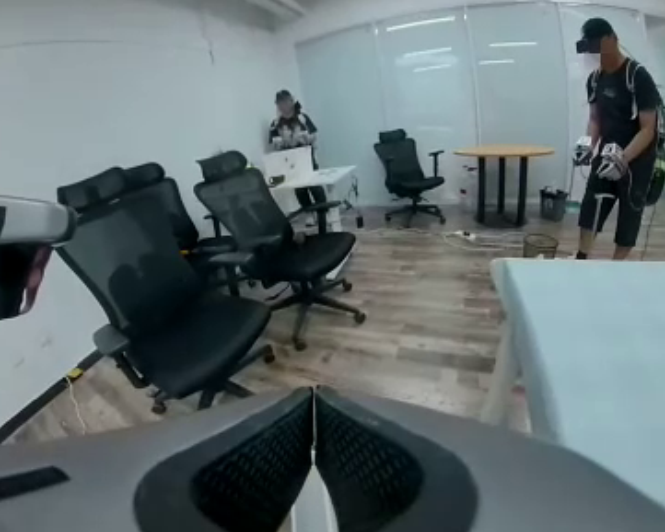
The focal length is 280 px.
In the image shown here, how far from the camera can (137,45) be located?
4.952 feet

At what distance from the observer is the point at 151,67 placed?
65.66 inches

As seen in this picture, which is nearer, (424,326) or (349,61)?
(424,326)

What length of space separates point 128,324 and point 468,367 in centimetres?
148.2

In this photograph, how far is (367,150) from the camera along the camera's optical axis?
3382mm

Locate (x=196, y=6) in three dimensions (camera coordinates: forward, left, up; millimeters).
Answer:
(1909, 1319, 2558)

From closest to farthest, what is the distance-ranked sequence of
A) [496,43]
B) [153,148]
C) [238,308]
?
[238,308] < [153,148] < [496,43]

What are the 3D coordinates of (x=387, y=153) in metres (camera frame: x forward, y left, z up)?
(3.003, -0.641, 1.279)

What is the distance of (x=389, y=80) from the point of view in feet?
9.56

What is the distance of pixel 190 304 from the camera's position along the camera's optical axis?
1.17 metres

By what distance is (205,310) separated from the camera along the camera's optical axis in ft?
3.64

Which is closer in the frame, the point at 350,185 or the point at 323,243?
the point at 323,243

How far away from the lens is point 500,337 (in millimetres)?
1298

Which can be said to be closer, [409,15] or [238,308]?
[238,308]

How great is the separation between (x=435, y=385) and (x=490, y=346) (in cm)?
37.7

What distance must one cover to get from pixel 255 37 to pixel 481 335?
3.82 m

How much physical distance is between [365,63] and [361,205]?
72.09 inches

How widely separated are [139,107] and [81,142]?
54.7 cm

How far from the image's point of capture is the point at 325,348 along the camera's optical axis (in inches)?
56.80

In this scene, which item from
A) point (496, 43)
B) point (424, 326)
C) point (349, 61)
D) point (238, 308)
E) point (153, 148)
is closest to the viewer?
point (238, 308)

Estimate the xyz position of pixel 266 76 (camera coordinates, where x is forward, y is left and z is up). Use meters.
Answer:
(2.916, 0.795, 2.324)

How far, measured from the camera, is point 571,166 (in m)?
2.55

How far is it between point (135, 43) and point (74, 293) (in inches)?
76.23
